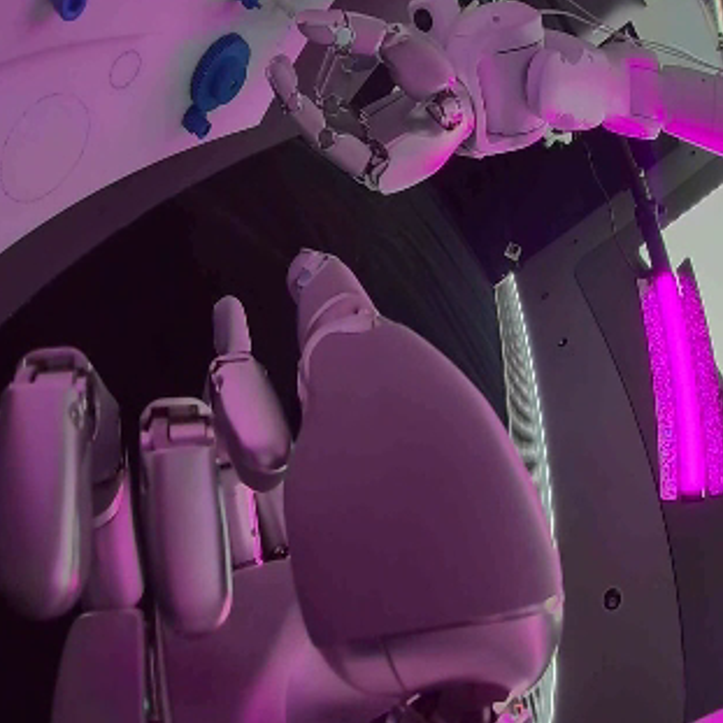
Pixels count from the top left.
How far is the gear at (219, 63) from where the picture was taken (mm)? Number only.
178
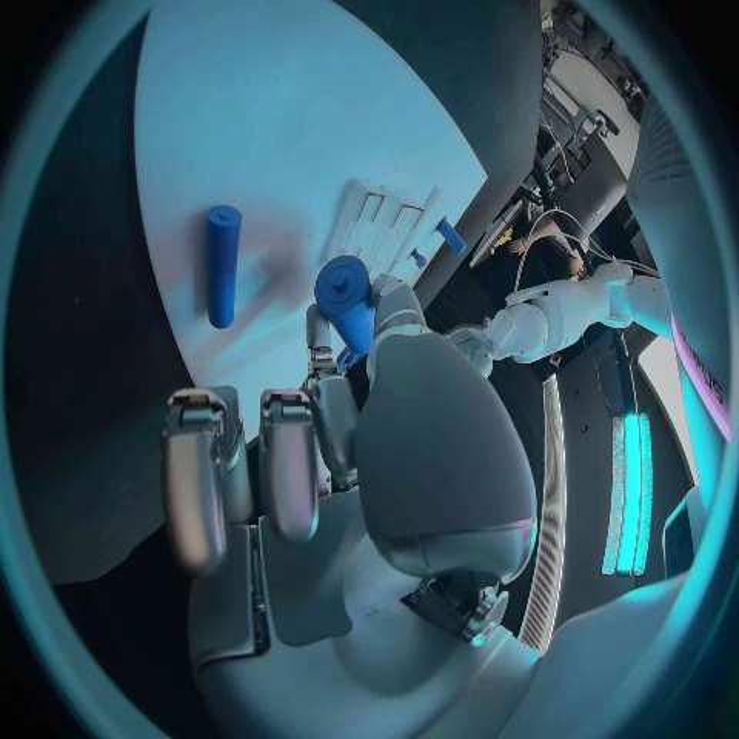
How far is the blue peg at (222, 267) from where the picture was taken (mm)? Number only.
71
